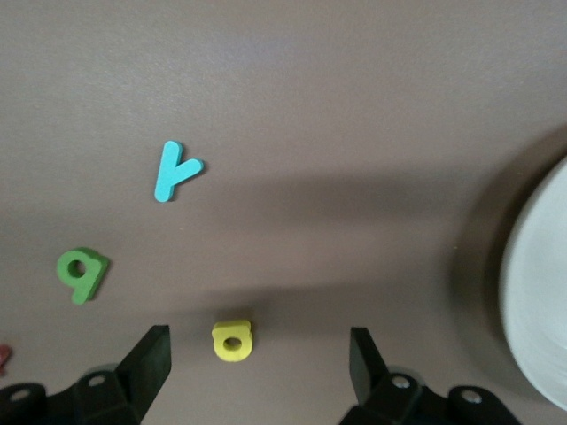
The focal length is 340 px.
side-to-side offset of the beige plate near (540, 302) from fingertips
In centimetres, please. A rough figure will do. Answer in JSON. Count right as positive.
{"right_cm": 17}

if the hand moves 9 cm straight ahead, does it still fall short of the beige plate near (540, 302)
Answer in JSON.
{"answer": false}

